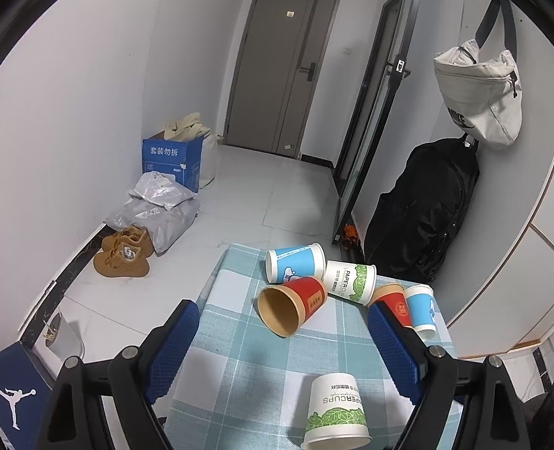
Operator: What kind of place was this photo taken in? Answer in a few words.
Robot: Indoors, in an entryway or hallway
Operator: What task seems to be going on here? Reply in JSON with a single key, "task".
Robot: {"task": "picking up or arranging paper cups"}
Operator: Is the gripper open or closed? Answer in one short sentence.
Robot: The gripper is open.
Operator: Looking at this photo, is the blue checked cloth at x=245, y=363 or the spot at pixel x=118, y=159 farther from where the picture was taken?
Robot: spot at pixel x=118, y=159
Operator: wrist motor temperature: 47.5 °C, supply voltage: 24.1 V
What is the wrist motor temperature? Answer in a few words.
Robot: 47.5 °C
